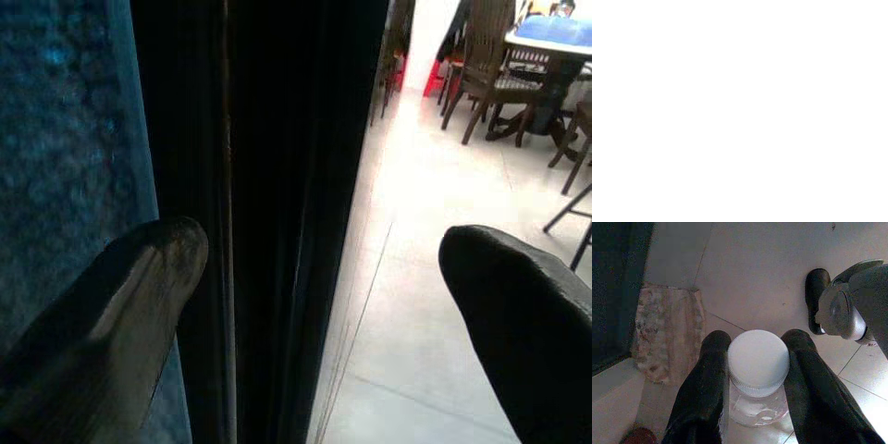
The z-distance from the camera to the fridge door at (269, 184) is 135 millimetres.
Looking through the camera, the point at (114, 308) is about 60 millimetres away.
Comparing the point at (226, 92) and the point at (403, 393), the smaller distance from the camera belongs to the point at (226, 92).
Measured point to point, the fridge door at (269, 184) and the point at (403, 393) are 922 millimetres apart.
